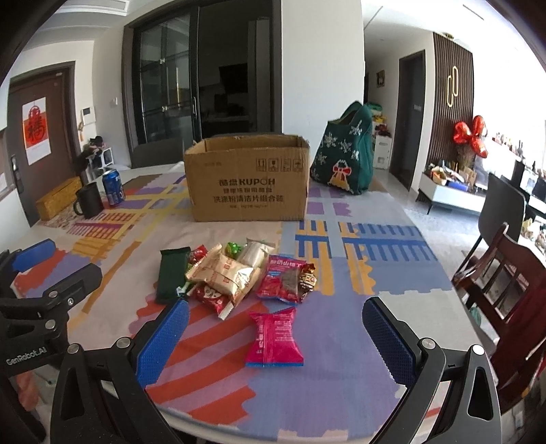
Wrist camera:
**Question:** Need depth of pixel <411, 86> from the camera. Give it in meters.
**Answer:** 2.164 m.

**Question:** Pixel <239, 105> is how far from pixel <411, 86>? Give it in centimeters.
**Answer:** 287.1 cm.

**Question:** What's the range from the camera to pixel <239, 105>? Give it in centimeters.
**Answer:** 298.7 cm.

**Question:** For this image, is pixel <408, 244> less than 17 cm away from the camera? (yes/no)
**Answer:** No.

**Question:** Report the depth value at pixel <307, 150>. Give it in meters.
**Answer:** 0.335 m.

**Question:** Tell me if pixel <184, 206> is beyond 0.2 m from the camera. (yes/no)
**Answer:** Yes.

